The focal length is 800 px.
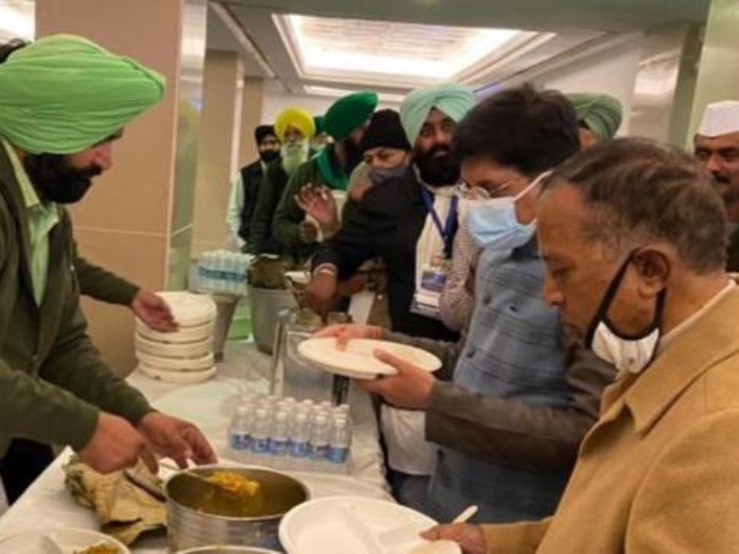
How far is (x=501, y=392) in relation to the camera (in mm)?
1267

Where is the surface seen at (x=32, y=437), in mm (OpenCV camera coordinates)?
(-426, 203, 1014)

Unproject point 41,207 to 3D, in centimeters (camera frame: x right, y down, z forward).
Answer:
(-48, -10, 116)

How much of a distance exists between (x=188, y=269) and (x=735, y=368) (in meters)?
2.34

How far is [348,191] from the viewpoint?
2.67 meters

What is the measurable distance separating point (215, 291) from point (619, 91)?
2.55 metres

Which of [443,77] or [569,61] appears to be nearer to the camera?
[569,61]

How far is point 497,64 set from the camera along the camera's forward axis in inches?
194

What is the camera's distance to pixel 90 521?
1209 millimetres

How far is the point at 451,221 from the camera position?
1.83 metres

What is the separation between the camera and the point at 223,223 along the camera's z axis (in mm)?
3914

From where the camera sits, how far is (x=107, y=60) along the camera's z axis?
1126 millimetres

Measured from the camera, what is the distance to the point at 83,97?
42.9 inches

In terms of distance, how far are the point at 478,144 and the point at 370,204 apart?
86 centimetres

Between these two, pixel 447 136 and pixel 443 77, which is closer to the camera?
pixel 447 136

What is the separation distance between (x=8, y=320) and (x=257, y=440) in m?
0.59

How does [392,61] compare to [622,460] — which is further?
[392,61]

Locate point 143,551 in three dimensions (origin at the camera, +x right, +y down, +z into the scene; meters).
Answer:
(-0.32, 0.39, 1.15)

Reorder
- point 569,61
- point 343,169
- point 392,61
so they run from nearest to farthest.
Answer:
point 343,169, point 569,61, point 392,61

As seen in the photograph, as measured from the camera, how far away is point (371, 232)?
2154 mm

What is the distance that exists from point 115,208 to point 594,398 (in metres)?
1.63

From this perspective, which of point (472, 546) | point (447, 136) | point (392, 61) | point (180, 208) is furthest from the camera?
point (392, 61)

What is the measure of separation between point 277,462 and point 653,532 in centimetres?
103
